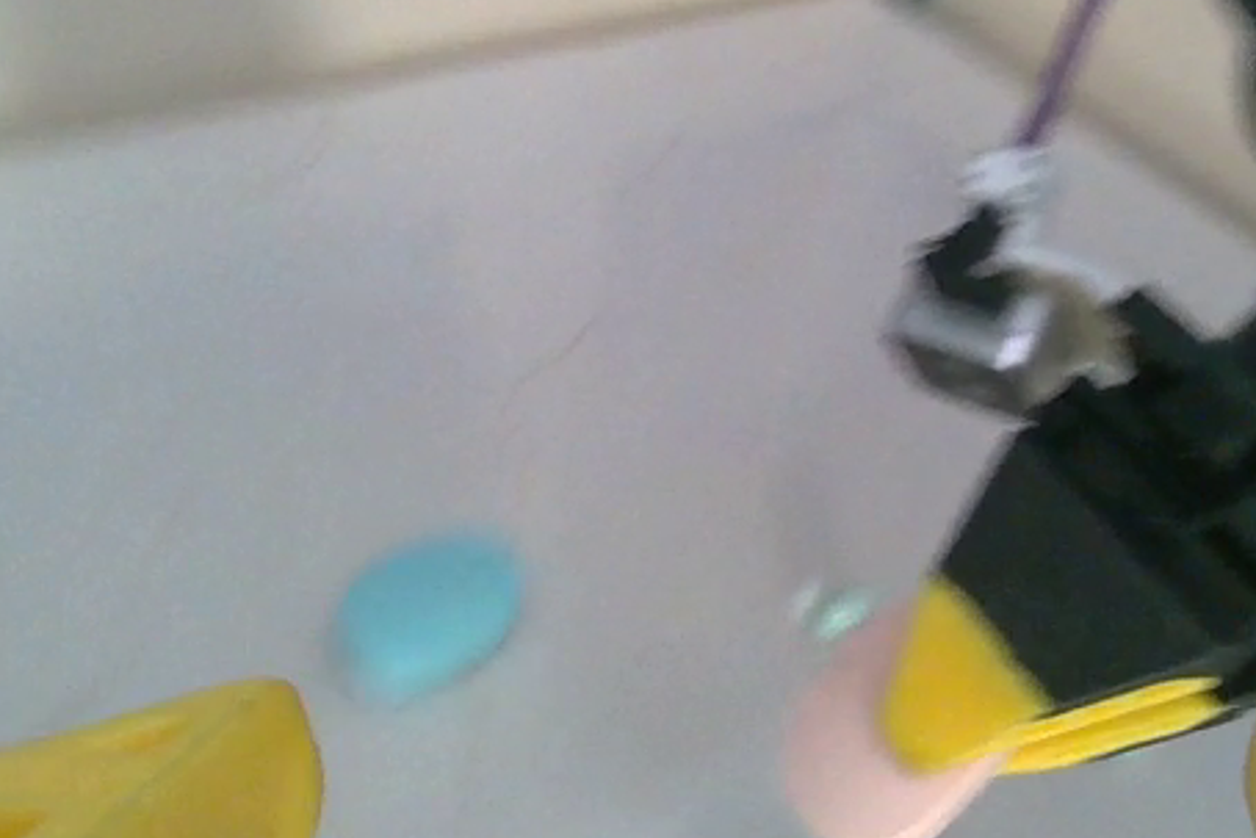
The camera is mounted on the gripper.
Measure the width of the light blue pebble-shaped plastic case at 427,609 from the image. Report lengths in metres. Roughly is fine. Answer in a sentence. To fit around the light blue pebble-shaped plastic case at 427,609, the fingers should spread 0.06 m.
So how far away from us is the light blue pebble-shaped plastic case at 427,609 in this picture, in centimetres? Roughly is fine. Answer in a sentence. From the viewpoint of this photo, the light blue pebble-shaped plastic case at 427,609 is 34 cm away.
